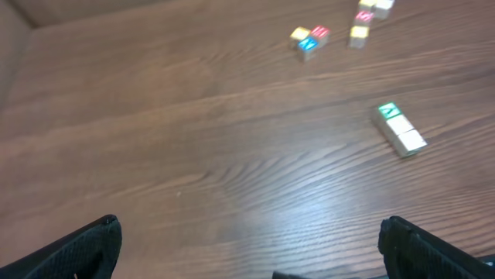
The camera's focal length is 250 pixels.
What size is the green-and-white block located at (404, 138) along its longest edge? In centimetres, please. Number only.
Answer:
9.5
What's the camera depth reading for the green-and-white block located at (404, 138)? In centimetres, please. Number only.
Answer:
40.0
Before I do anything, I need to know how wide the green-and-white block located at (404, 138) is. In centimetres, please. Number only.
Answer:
4.2
